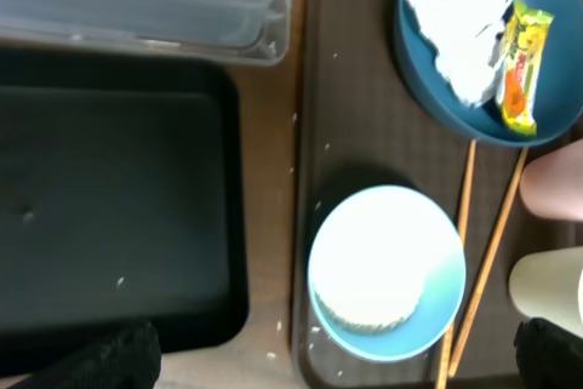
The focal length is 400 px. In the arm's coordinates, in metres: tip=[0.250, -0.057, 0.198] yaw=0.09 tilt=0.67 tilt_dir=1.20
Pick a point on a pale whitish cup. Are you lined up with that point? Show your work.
Pale whitish cup: at (579, 286)
Where the gripper would land if lowered straight down: (245, 285)
Error right in the image ≈ 0.225 m
Error up in the image ≈ 0.000 m
Image right, in the arm's axes = (cos(yaw), sin(yaw)) = (cos(0.09), sin(0.09)) = (0.996, 0.090)
Image up, in the arm's axes = (-sin(yaw), cos(yaw)) = (-0.090, 0.996)
Move = error right · image right + error up · image up = 0.225 · (0.996, 0.090) + 0.000 · (-0.090, 0.996) = (0.224, 0.020) m
Goal = tip + move = (0.250, -0.057) + (0.224, 0.020) = (0.474, -0.037) m
Length of the move = √(0.224² + 0.020²) = 0.225 m
Lined up (within 0.02 m)? 0.225 ≥ 0.02, so no
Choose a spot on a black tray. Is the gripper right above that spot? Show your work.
Black tray: at (95, 226)
Where the gripper would land if lowered straight down: (245, 285)
Error right in the image ≈ -0.098 m
Error up in the image ≈ 0.038 m
Image right, in the arm's axes = (cos(yaw), sin(yaw)) = (cos(0.09), sin(0.09)) = (0.996, 0.090)
Image up, in the arm's axes = (-sin(yaw), cos(yaw)) = (-0.090, 0.996)
Move = error right · image right + error up · image up = -0.098 · (0.996, 0.090) + 0.038 · (-0.090, 0.996) = (-0.101, 0.029) m
Goal = tip + move = (0.250, -0.057) + (-0.101, 0.029) = (0.149, -0.028) m
Length of the move = √((-0.101)² + 0.029²) = 0.105 m
Lined up (within 0.02 m)? 0.105 ≥ 0.02, so no
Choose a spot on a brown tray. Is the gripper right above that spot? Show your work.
Brown tray: at (375, 143)
Where the gripper would land if lowered straight down: (245, 285)
Error right in the image ≈ 0.106 m
Error up in the image ≈ 0.114 m
Image right, in the arm's axes = (cos(yaw), sin(yaw)) = (cos(0.09), sin(0.09)) = (0.996, 0.090)
Image up, in the arm's axes = (-sin(yaw), cos(yaw)) = (-0.090, 0.996)
Move = error right · image right + error up · image up = 0.106 · (0.996, 0.090) + 0.114 · (-0.090, 0.996) = (0.095, 0.123) m
Goal = tip + move = (0.250, -0.057) + (0.095, 0.123) = (0.345, 0.066) m
Length of the move = √(0.095² + 0.123²) = 0.155 m
Lined up (within 0.02 m)? 0.155 ≥ 0.02, so no
